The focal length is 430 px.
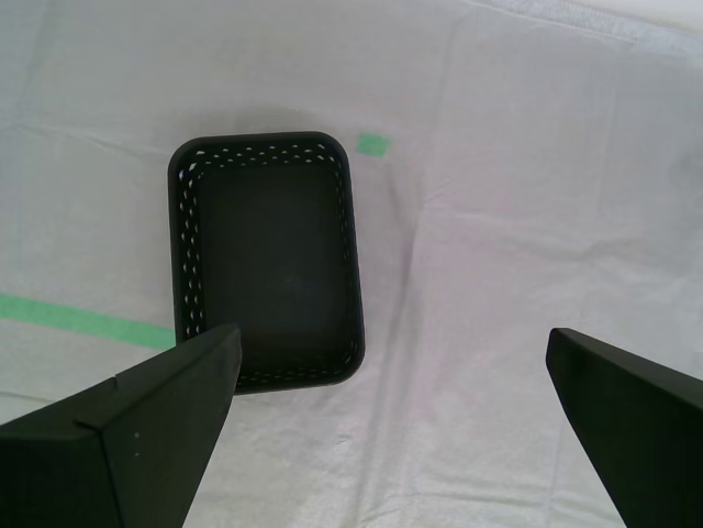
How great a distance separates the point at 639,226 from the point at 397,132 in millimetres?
249

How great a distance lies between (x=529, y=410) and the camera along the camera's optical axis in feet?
1.248

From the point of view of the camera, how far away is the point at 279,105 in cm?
38.5

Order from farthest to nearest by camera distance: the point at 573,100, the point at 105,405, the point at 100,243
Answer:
the point at 573,100 → the point at 100,243 → the point at 105,405

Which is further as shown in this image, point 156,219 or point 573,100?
point 573,100

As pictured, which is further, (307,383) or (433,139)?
(433,139)

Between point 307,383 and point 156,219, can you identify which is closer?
point 307,383

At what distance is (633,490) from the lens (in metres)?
0.078

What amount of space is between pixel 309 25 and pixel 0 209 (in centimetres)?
31.3

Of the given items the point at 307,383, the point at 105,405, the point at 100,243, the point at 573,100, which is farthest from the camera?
the point at 573,100

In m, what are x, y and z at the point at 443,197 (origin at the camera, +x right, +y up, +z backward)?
(0.077, 0.064, -0.391)

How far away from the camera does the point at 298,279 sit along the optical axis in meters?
0.373

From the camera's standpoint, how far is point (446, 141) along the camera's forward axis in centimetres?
39.6

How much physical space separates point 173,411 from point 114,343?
13.06 inches

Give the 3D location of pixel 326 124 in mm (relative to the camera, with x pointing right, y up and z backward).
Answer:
(-29, 130, -387)

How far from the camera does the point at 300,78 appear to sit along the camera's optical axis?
389 millimetres

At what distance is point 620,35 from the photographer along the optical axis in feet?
1.378

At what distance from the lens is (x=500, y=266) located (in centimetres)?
39.0

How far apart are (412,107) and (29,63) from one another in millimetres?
340

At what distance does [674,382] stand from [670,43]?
0.499 meters

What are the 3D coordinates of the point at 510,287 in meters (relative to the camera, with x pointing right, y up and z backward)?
(0.138, -0.019, -0.389)

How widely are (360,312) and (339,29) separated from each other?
10.55 inches

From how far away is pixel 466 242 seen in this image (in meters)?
0.389
